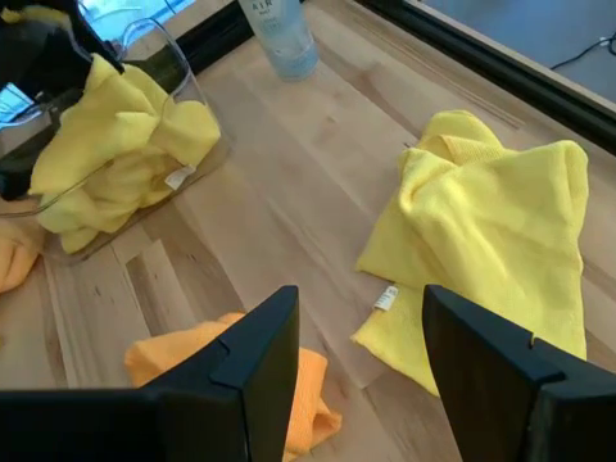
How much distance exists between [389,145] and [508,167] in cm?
12.9

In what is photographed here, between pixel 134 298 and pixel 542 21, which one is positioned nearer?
pixel 134 298

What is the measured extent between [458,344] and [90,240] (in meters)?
0.468

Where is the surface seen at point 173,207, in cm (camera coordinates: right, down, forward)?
(-14.6, -2.6, 46.3)

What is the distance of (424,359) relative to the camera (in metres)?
0.290

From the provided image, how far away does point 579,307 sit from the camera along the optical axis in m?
0.262

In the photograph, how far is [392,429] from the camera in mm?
283

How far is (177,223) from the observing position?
1.472 ft

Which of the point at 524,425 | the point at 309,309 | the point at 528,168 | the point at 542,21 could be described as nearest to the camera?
the point at 524,425

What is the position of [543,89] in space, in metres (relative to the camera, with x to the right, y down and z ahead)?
(0.213, -0.128, 0.364)

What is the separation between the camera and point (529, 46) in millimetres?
1575

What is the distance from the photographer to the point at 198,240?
42.8 centimetres

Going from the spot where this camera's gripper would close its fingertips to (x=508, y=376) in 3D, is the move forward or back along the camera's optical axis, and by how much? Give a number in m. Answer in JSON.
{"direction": "back", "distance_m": 0.044}

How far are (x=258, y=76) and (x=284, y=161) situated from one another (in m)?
0.157

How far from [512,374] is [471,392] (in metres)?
0.016

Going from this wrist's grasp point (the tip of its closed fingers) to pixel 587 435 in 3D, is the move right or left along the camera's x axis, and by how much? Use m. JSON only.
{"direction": "right", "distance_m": 0.018}

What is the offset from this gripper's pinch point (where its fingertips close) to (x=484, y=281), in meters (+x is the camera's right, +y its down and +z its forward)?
(0.106, 0.016, 0.172)

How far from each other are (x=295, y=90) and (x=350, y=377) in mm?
336

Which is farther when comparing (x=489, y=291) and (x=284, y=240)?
(x=284, y=240)

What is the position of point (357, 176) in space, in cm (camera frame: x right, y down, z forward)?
(4.8, -5.3, 40.1)

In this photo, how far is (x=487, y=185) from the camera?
312 mm

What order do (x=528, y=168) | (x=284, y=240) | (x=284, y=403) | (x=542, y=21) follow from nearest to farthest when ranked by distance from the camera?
(x=284, y=403) < (x=528, y=168) < (x=284, y=240) < (x=542, y=21)

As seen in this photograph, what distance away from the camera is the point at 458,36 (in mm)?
435

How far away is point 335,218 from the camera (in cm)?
38.5

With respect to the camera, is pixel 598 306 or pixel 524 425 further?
pixel 598 306

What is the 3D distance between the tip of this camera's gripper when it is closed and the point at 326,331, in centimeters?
23.3

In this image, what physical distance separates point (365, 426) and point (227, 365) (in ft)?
0.847
